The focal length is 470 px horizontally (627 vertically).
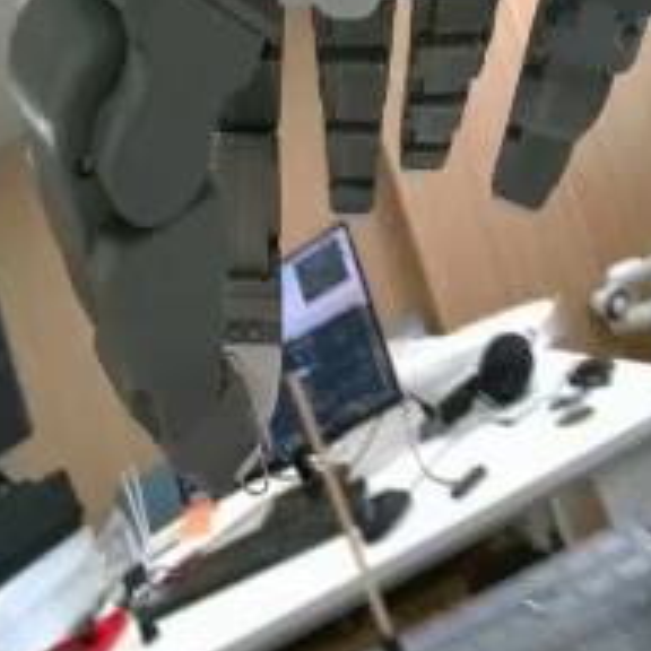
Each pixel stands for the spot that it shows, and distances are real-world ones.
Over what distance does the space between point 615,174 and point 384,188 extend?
124.5 centimetres

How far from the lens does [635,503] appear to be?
64.2 centimetres

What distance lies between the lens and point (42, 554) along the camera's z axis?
1.147 metres

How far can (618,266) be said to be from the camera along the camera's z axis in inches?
92.00

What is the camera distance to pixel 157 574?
1051 mm

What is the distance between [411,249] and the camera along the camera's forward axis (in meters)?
2.605

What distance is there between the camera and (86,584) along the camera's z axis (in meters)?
1.237

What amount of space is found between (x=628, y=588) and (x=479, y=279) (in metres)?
2.305

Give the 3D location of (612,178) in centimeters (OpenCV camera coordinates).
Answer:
(155.7, -60.5, 253.1)

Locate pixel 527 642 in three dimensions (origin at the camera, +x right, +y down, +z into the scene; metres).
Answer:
(0.130, 0.154, 0.296)

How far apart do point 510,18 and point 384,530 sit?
2520 millimetres

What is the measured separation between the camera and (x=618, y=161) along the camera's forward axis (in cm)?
253.0

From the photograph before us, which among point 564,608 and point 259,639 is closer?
point 564,608

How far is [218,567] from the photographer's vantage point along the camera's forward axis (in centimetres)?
88.2

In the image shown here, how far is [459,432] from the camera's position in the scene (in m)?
0.931

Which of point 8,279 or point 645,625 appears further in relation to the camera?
point 8,279

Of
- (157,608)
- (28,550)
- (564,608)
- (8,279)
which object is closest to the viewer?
(564,608)

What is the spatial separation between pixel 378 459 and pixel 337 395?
0.499 feet

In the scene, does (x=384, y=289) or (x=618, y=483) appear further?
(x=384, y=289)

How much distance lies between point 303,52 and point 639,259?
2071 millimetres

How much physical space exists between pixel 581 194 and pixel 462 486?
7.557 ft

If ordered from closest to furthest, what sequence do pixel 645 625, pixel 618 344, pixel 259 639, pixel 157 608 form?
pixel 645 625, pixel 259 639, pixel 157 608, pixel 618 344

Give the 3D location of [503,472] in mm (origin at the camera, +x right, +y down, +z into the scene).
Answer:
(263, 164, 684)
